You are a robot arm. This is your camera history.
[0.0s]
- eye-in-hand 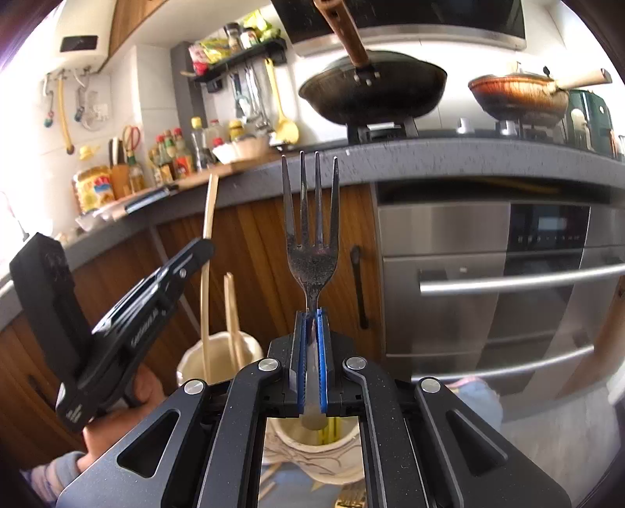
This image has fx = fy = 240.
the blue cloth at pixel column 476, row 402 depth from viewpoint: 8.3 in.
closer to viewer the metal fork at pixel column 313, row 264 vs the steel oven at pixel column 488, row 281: The metal fork.
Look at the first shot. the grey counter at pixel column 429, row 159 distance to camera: 9.3 in.
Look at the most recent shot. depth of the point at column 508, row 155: 7.8 in.
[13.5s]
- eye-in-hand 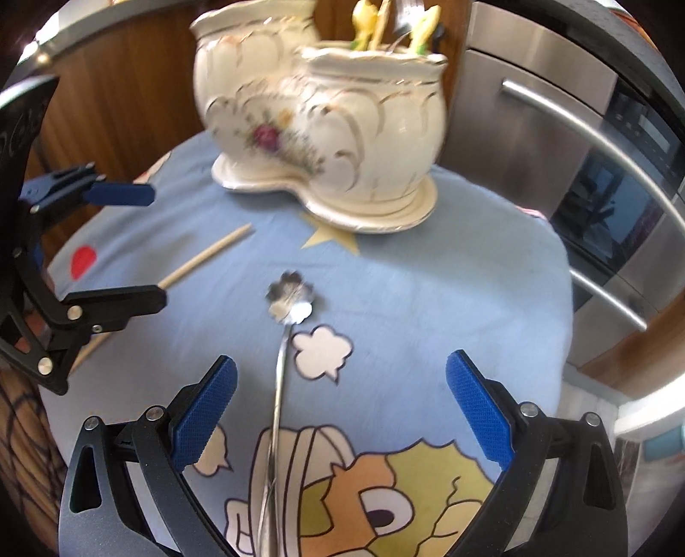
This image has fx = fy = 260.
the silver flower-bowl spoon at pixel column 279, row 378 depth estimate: 4.8 in.
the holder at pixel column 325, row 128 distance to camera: 4.3 in.
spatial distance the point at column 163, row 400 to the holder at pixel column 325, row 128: 6.4 in.
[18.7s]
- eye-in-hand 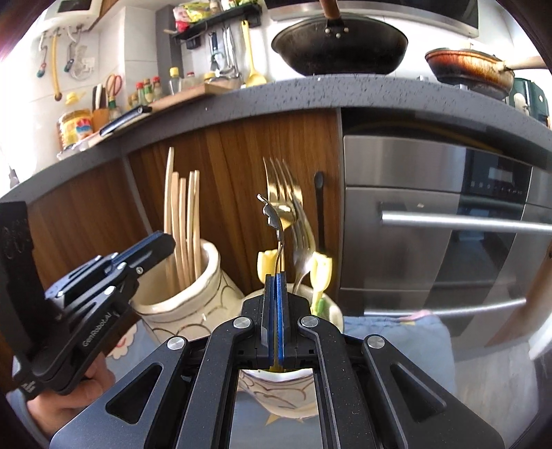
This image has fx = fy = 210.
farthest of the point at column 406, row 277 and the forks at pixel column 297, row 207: The point at column 406, row 277.
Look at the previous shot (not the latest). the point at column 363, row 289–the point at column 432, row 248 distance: 2.3 in.
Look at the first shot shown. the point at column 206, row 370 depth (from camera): 7.6 in.
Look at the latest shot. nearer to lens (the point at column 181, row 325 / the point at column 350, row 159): The point at column 181, row 325.
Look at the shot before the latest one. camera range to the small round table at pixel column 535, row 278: 6.2 in.
